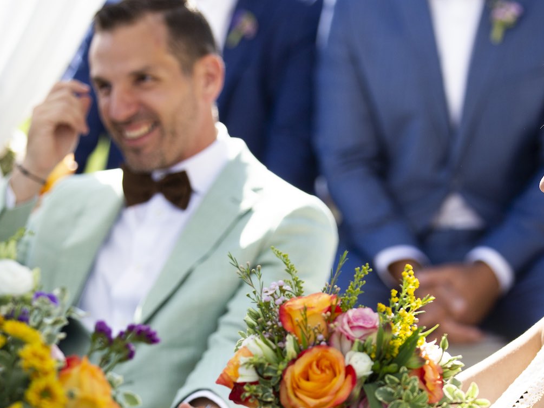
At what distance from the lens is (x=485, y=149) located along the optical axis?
8207 mm

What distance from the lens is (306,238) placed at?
6.00 m

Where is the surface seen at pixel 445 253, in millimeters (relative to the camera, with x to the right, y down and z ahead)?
(686, 196, 8410)

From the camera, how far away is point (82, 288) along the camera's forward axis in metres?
6.52

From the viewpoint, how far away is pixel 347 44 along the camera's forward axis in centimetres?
859

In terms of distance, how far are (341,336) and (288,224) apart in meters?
2.22

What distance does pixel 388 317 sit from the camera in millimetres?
3792

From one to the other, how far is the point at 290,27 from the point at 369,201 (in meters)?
0.94

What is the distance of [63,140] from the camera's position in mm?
7109

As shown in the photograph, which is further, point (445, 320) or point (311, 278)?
point (445, 320)

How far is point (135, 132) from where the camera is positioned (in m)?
6.53

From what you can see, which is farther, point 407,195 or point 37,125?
point 407,195

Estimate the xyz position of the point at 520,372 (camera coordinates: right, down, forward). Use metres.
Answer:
(0.58, 0.40, 4.99)

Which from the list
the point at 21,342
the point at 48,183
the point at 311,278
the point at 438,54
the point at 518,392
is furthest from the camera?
the point at 438,54

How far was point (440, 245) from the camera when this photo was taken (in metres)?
8.42

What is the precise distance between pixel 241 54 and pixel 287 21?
9.6 inches

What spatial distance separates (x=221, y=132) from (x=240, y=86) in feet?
6.83

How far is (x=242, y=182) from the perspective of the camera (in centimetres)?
635

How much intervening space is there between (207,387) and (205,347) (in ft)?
1.62

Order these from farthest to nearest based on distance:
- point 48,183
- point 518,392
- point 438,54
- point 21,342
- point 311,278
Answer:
1. point 438,54
2. point 48,183
3. point 311,278
4. point 518,392
5. point 21,342

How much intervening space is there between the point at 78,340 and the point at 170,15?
106 cm

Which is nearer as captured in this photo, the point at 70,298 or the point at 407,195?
the point at 70,298

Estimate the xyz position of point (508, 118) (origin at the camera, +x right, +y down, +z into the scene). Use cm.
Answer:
(91, -33, 818)
